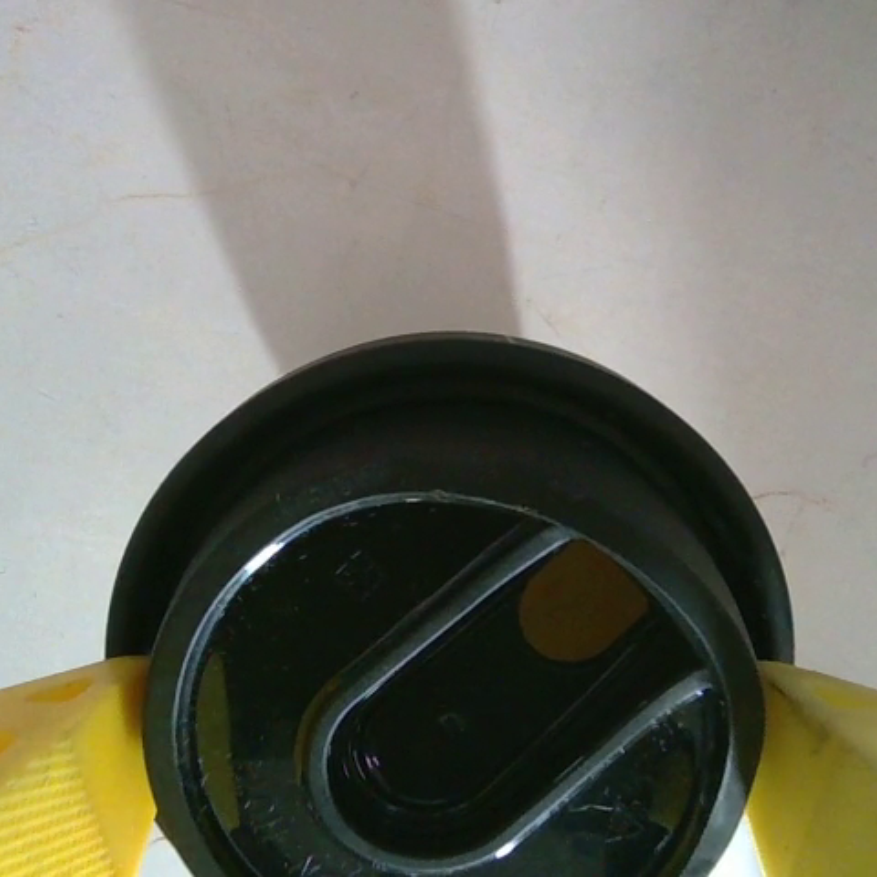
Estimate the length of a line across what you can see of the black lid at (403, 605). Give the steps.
True size: about 8.4 cm
Endpoints: (114, 605), (788, 605)
Apparent size = 788 - 114 = 674 px
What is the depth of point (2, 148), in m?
0.18
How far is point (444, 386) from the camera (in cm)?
8.3
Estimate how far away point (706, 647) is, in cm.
7.2
